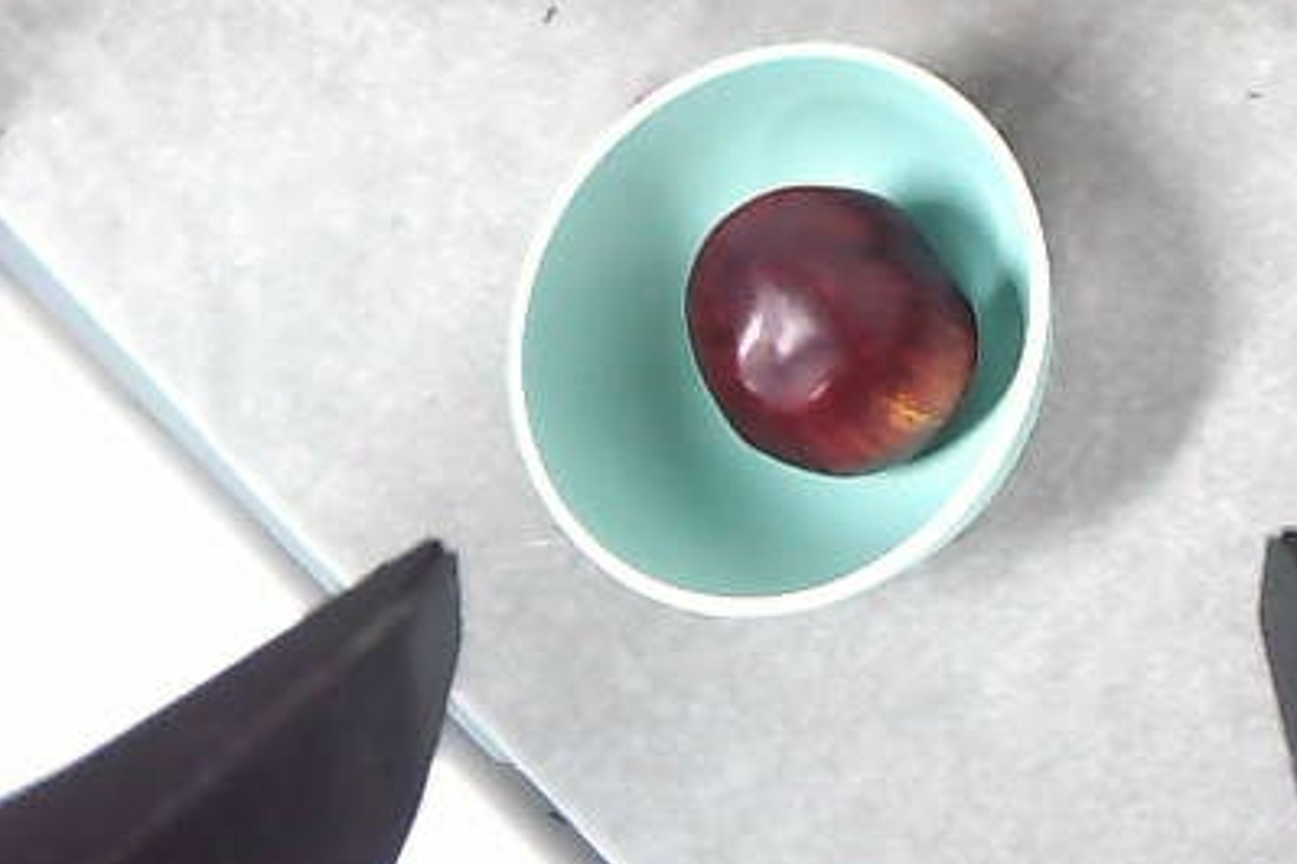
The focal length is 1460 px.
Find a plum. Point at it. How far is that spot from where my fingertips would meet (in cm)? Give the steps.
Where the fingertips would meet: at (871, 583), depth ~ 12.3 cm
Plum: at (829, 327), depth ~ 28.5 cm
Ahead = object depth - fingertip depth = 28.5 - 12.3 = 16.2 cm
Right of the fingertips ~ -0.7 cm
Down from the fingertips ~ -1.1 cm
Total distance = sqrt(ahead**2 + right**2 + down**2) = sqrt(16.2**2 + (-0.7)**2 + (-1.1)**2) = 16.3 cm
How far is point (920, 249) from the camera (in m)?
0.305
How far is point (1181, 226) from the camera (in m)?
0.332
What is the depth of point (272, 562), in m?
0.398
